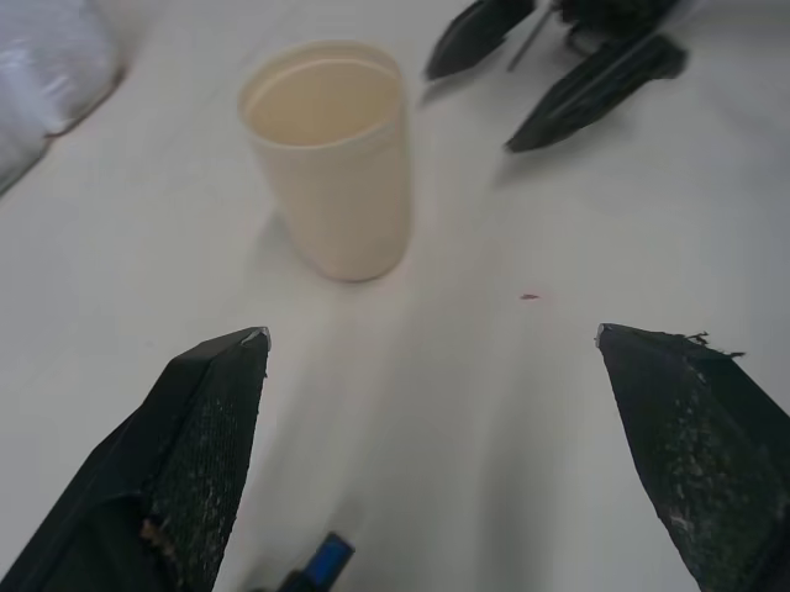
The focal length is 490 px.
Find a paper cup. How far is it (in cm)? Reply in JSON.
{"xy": [331, 154], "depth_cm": 16.4}
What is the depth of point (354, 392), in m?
0.193
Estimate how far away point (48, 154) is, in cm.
29.8
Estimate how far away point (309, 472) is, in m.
0.177
